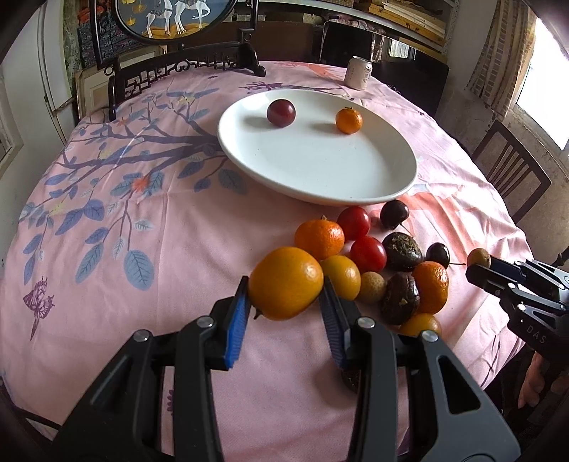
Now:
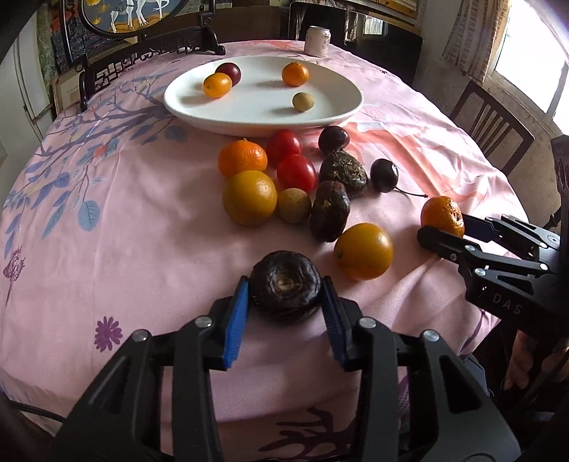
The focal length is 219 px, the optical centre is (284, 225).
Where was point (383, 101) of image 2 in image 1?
[426, 155]
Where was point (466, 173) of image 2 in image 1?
[491, 236]
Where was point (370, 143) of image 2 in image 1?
[419, 209]
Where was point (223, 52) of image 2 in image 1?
[263, 74]
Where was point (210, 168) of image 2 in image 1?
[281, 236]
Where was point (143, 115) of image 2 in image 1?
[188, 146]
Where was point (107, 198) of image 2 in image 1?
[161, 254]
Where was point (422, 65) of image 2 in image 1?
[446, 94]
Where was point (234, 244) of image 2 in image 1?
[312, 324]
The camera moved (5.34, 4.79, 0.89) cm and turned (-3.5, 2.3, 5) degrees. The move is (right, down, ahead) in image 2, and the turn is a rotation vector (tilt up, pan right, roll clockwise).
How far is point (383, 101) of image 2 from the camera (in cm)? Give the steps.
Match in image 1: (426, 155)
Lens distortion: too large to triangulate
Estimated depth ≈ 29.9 cm
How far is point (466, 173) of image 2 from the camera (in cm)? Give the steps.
Match in image 1: (491, 236)
Lens distortion: too large to triangulate
Estimated depth ≈ 22.1 cm
